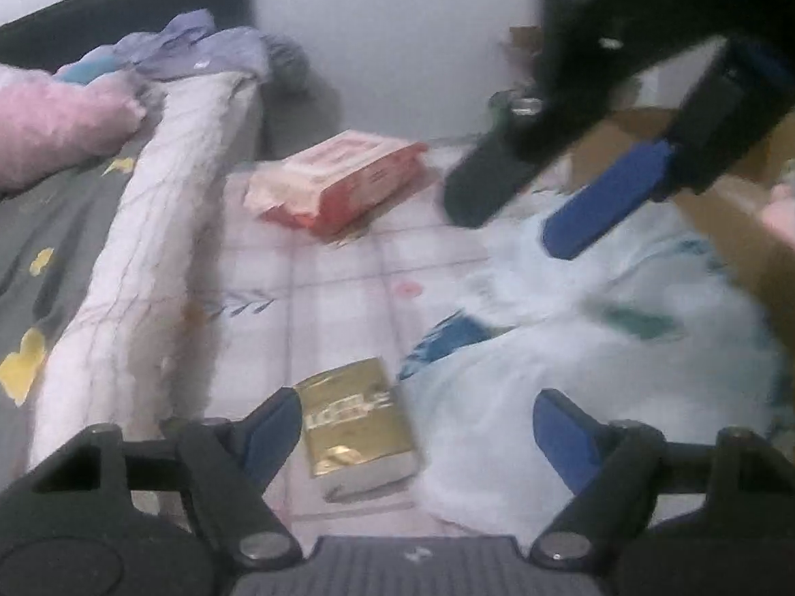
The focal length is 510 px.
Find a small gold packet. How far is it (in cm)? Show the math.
Location: (354, 428)
Edge pixels: (304, 446), (404, 415)
Size in the image = sqrt((404 - 304)^2 + (446 - 415)^2) = 105 px
True size: about 5.6 cm
Distance from the camera = focal length * true size / size in the image = 510 * 5.6 / 105 = 27.2 cm
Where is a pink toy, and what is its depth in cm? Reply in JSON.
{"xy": [787, 223], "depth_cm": 33.0}
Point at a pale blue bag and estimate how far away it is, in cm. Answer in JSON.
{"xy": [603, 359], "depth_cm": 18.9}
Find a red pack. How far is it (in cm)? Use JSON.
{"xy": [344, 176], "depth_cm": 49.3}
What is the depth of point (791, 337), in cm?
21.4
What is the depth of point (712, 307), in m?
0.19
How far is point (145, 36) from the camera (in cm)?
144.3
